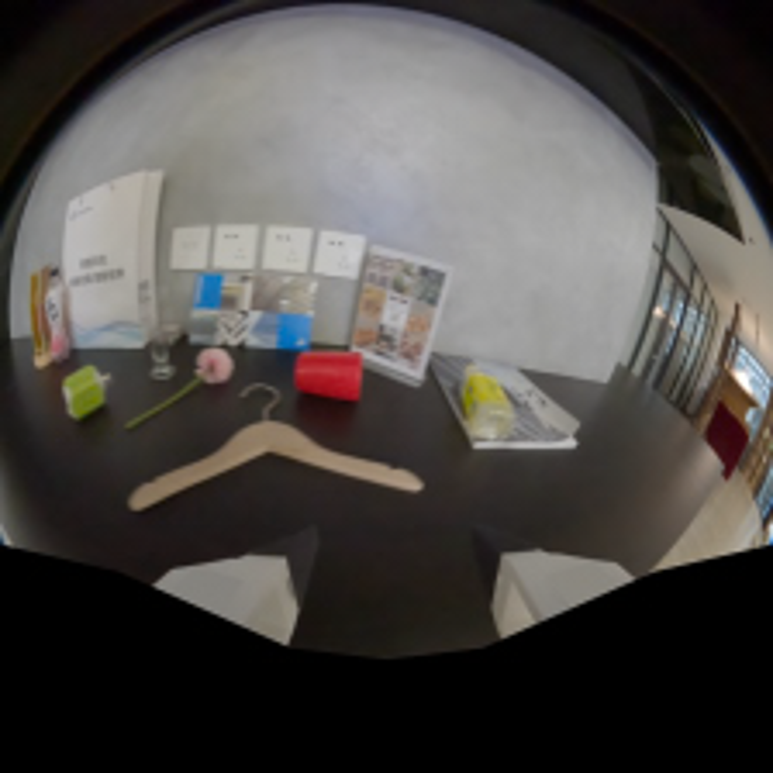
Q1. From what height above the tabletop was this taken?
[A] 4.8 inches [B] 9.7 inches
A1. [B] 9.7 inches

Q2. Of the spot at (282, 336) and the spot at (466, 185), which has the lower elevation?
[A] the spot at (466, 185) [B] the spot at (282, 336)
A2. [B] the spot at (282, 336)

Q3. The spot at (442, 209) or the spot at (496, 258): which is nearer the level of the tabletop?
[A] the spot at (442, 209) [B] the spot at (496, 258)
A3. [B] the spot at (496, 258)

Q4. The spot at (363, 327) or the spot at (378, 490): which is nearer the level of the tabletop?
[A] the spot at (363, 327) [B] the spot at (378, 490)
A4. [B] the spot at (378, 490)

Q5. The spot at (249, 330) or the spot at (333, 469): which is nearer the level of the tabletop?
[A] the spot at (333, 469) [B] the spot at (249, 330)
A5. [A] the spot at (333, 469)

